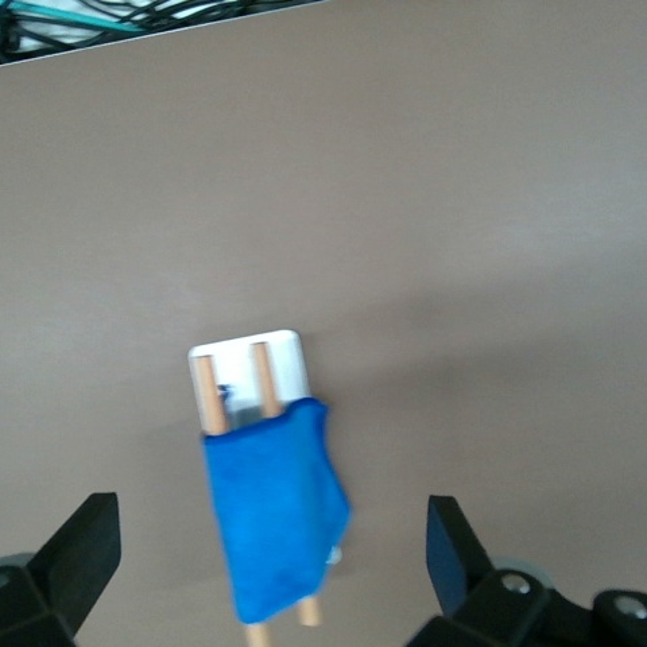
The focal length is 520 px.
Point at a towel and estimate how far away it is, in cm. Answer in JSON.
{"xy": [282, 508], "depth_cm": 40.9}
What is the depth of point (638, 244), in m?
0.525
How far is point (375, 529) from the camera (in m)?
0.530
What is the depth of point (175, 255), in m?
0.517
